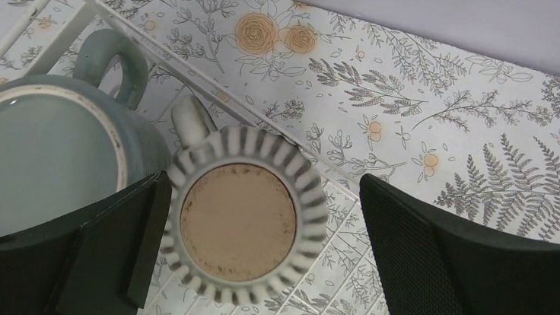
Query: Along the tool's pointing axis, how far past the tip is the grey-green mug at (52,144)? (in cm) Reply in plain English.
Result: Along the tool axis, the grey-green mug at (52,144) sits beyond the tool tip by 1.8 centimetres.
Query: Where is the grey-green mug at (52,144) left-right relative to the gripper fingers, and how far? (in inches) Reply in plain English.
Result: The lateral move that lines the hand up with the grey-green mug at (52,144) is 4.1 inches to the left.
